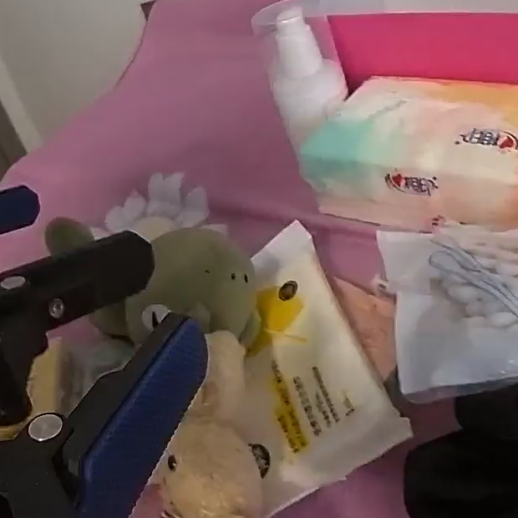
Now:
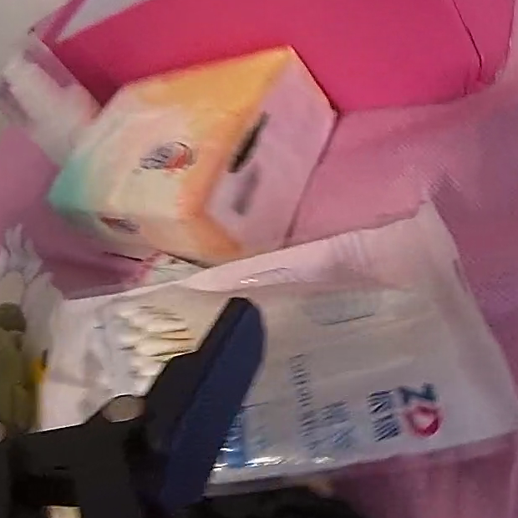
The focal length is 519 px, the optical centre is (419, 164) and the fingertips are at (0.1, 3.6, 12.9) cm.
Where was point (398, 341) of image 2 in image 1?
out of view
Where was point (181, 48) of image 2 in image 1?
[431, 62]
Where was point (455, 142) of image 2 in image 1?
out of view
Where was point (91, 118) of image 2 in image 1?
[347, 94]
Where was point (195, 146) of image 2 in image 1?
out of view
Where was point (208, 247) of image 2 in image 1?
[512, 214]
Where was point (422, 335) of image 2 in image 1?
out of view
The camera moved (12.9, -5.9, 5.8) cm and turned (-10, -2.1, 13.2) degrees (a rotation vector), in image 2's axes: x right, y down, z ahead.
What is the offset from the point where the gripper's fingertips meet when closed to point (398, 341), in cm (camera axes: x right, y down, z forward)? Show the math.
Match in image 1: out of view, so can't triangulate
Depth by eye ≈ 13.5 cm
Right of the camera ≈ -0.6 cm
Down from the camera ≈ 4.8 cm
Offset = (right, down, depth) - fingertips = (-0.6, 4.8, 13.5) - (0.1, 3.6, 12.9) = (-0.7, 1.2, 0.6) cm
Is that point where the fingertips would close? maybe
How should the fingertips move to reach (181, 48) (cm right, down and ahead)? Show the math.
Match in image 1: (431, 62)
Lens distortion: too large to triangulate
Depth by eye ≈ 22.2 cm
Right of the camera ≈ -11.2 cm
Down from the camera ≈ -5.5 cm
Offset = (right, down, depth) - fingertips = (-11.2, -5.5, 22.2) - (0.1, 3.6, 12.9) = (-11.3, -9.1, 9.3) cm
Is that point where the fingertips would close? no
